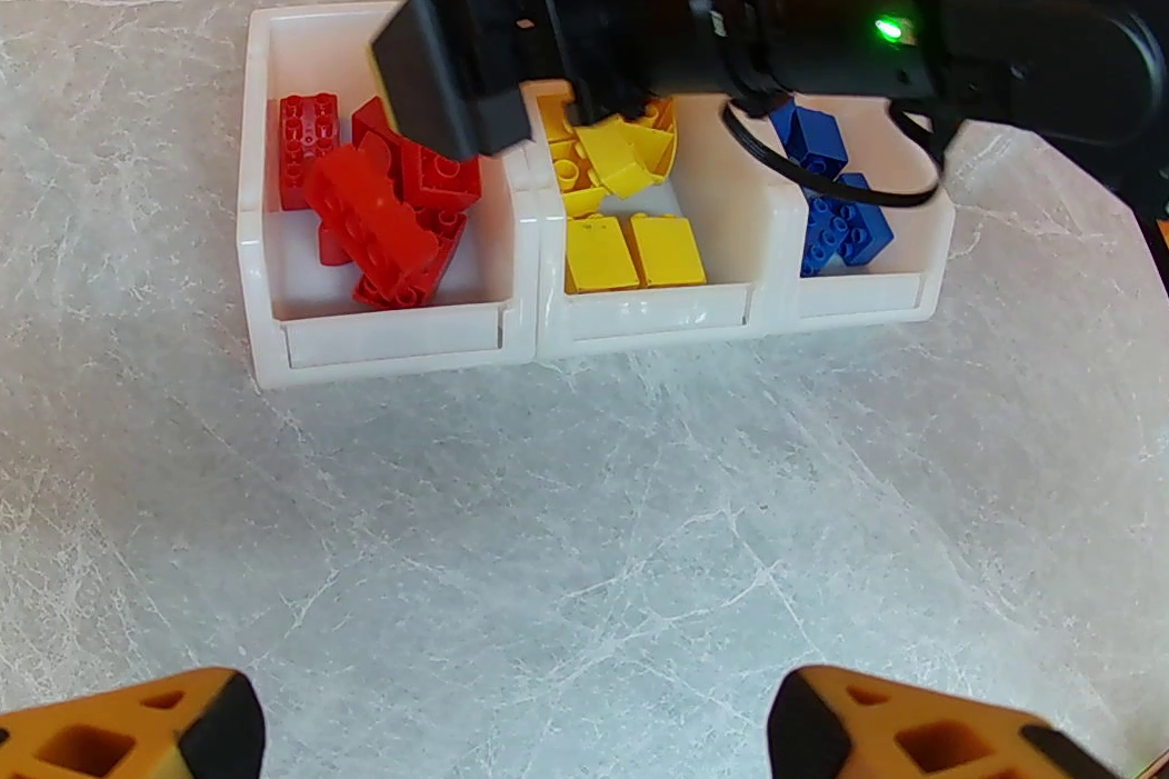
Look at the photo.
<question>To pick up the red lego at (380,233), how wide is it across in mm? Format: JSON</question>
<answer>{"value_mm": 34}</answer>
<question>What's the camera's distance to the yellow brick at (661,241) in mm? Format: JSON</question>
<answer>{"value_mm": 358}</answer>
<question>For my depth test, please say which of the blue brick at (815,139) and the red lego at (380,233) is the farther object. Format: JSON</question>
<answer>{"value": "blue brick"}</answer>
